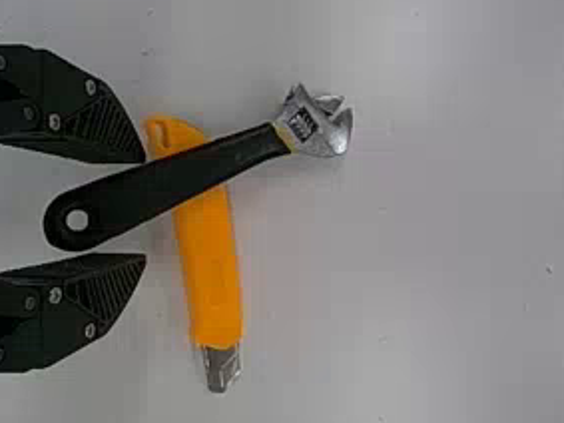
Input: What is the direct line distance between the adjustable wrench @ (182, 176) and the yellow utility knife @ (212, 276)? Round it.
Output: ~0.06m
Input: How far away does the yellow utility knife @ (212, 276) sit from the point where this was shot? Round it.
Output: ~0.23m
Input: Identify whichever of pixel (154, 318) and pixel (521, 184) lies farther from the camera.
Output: pixel (521, 184)
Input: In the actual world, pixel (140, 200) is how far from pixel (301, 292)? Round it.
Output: ~0.12m
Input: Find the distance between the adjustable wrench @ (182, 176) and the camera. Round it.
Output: ~0.21m
